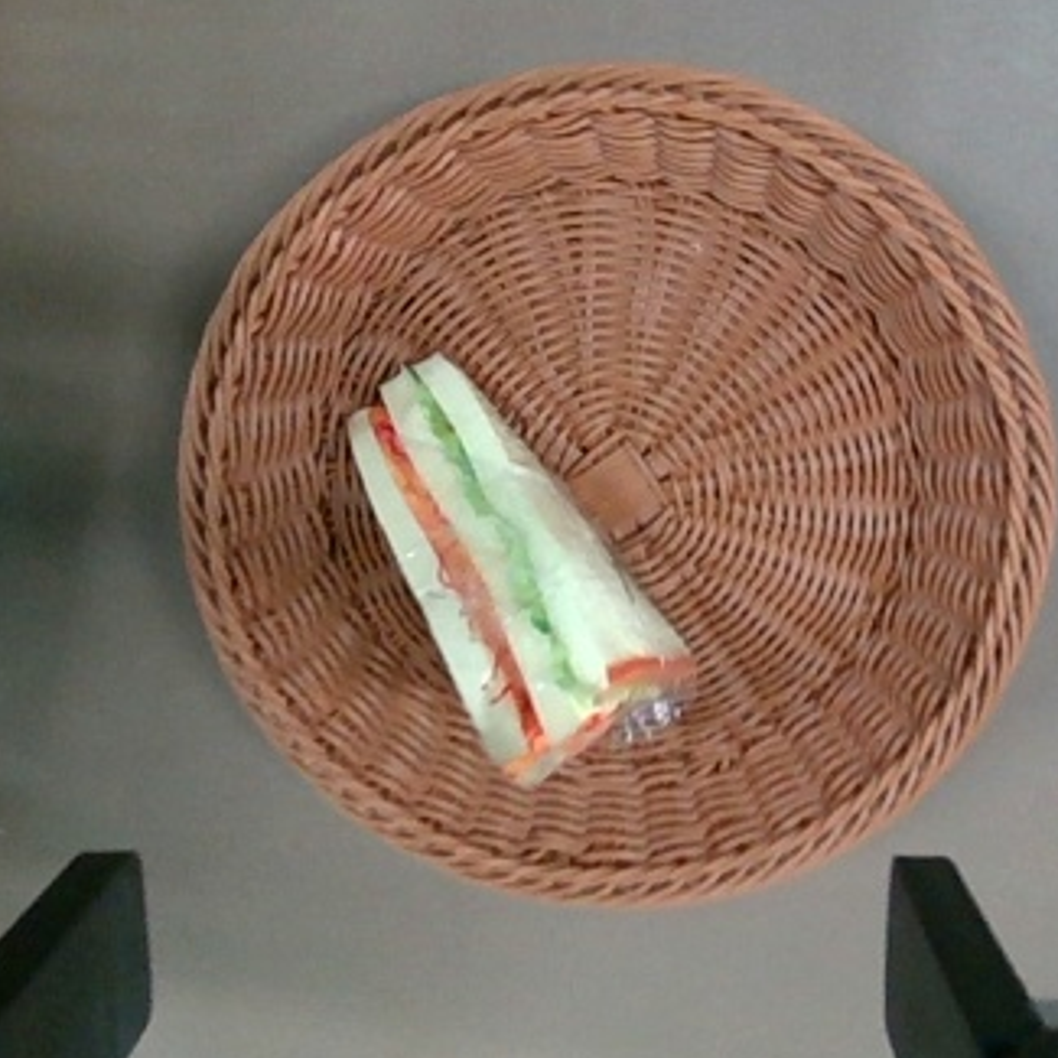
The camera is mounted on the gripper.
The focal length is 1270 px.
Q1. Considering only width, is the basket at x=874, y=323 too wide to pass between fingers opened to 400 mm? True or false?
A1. false

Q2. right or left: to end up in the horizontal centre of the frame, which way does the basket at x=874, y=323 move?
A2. left

